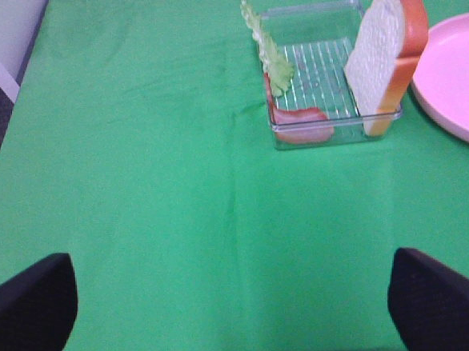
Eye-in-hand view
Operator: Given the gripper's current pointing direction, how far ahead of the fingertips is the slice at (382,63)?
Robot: Around 11.5 inches.
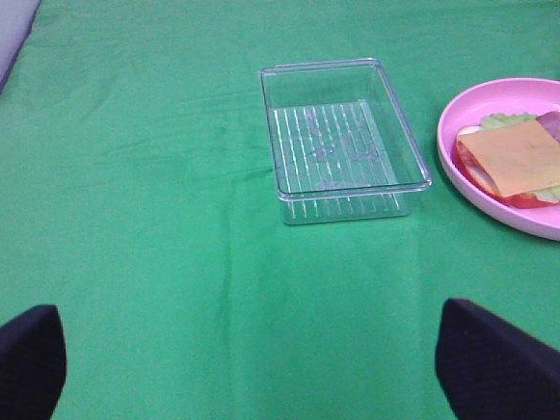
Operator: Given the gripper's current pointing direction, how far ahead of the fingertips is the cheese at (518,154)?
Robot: Around 13.1 inches.
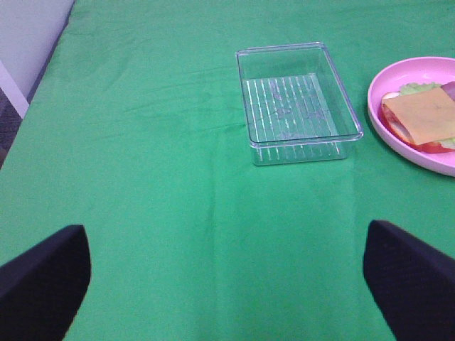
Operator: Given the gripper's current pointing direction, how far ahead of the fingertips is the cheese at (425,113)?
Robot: Around 13.1 inches.
